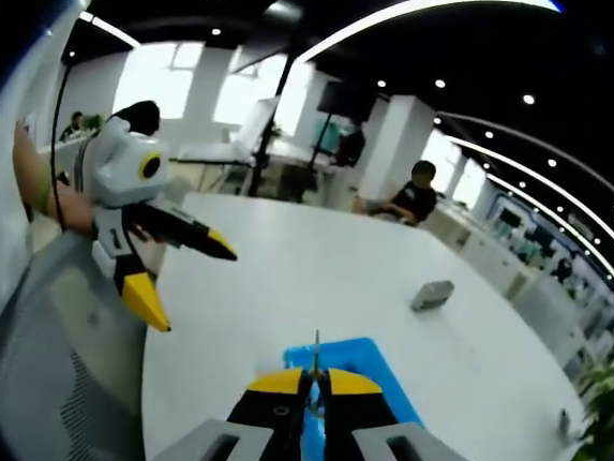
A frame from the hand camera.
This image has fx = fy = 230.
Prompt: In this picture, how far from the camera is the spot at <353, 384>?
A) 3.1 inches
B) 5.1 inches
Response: A)

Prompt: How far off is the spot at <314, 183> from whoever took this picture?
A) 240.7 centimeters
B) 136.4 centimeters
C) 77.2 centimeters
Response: A)

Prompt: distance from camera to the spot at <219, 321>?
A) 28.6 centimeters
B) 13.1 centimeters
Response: A)

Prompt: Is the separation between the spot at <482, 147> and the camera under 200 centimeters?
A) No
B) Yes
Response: A)

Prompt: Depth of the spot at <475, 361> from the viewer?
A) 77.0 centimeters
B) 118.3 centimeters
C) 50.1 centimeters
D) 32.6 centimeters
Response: D)

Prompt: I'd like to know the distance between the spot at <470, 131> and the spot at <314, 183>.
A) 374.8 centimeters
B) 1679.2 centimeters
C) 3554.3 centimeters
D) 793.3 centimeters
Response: A)

